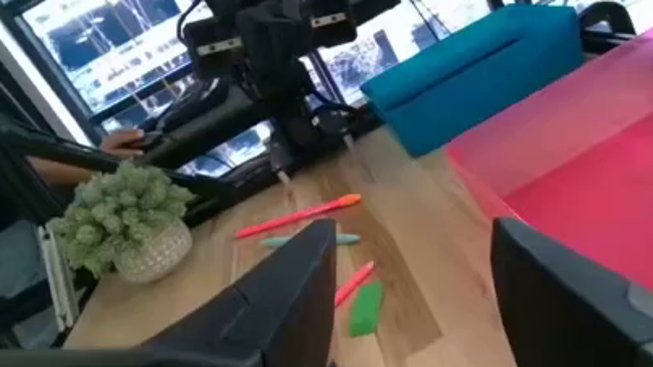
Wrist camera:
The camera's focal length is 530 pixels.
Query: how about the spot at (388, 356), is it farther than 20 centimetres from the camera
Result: Yes.
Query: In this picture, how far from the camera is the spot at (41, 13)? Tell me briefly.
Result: Maybe 326.6 centimetres.
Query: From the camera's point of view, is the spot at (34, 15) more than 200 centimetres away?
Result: Yes.
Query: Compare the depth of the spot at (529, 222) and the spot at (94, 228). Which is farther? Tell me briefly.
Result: That would be the spot at (94, 228).
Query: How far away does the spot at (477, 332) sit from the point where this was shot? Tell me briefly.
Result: It's roughly 34.1 centimetres from the lens.
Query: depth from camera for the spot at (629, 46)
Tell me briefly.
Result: The depth is 42.9 centimetres.
